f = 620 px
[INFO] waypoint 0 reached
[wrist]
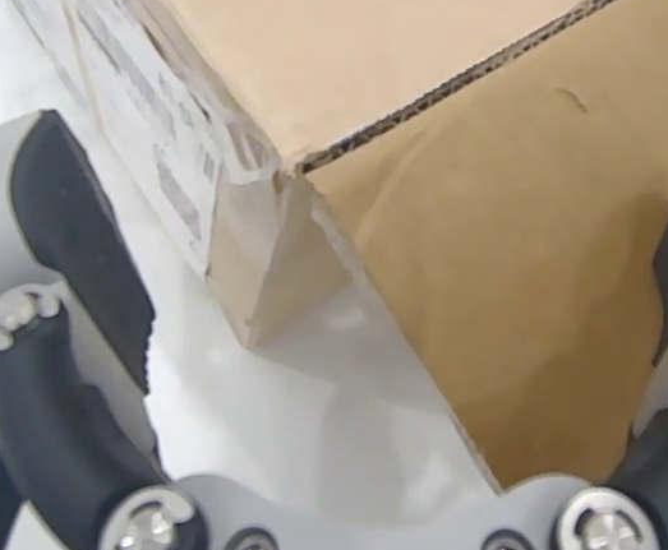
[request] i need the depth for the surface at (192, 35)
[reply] 0.108 metres
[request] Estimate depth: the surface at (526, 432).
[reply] 0.107 metres
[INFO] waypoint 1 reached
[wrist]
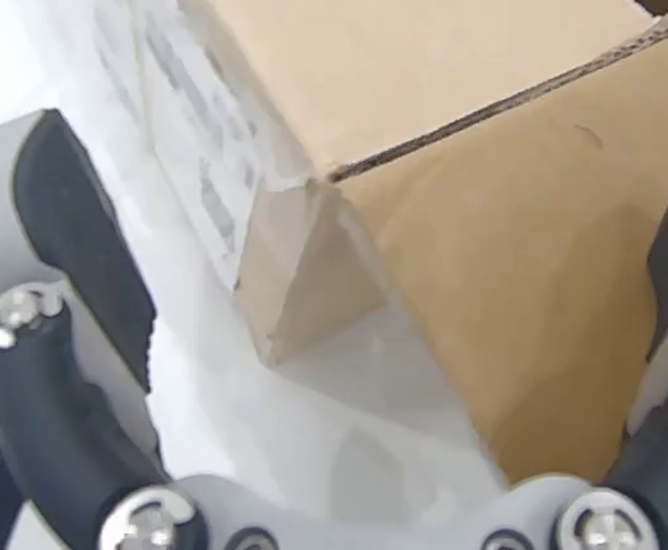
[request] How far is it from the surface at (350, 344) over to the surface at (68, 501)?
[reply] 0.202 metres
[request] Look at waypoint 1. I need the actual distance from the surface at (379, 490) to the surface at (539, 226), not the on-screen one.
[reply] 0.165 metres
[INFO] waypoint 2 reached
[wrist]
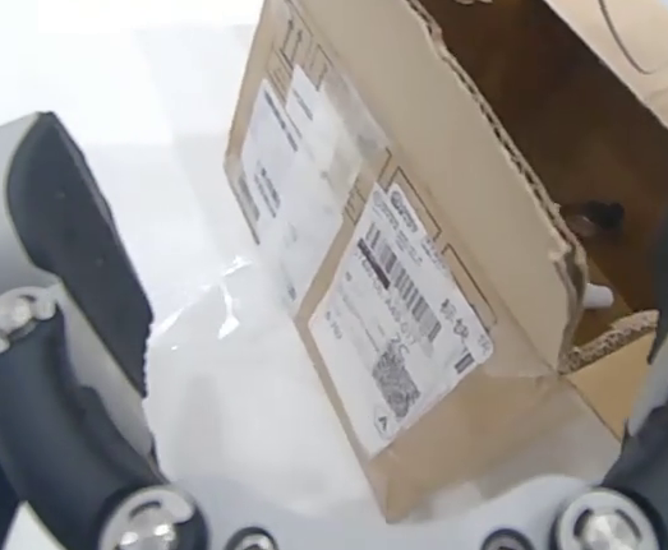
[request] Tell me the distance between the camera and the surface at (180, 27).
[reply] 0.479 metres
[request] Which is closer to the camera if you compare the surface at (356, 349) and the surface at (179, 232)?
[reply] the surface at (356, 349)
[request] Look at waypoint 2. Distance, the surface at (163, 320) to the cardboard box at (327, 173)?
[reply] 0.131 metres
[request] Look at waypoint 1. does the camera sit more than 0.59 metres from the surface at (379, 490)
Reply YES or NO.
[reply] NO
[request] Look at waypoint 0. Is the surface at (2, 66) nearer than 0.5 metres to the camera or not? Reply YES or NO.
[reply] YES
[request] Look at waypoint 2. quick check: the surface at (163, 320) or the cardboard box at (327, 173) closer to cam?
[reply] the cardboard box at (327, 173)
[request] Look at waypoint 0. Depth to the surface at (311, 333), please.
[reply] 0.260 metres
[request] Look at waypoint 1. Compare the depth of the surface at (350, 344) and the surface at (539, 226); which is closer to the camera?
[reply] the surface at (539, 226)
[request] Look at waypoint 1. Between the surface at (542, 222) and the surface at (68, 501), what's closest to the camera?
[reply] the surface at (68, 501)
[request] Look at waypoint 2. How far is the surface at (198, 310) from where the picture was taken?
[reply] 0.354 metres
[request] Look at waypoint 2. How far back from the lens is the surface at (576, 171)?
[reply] 0.480 metres
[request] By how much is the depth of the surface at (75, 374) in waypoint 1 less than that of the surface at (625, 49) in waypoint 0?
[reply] 0.039 metres
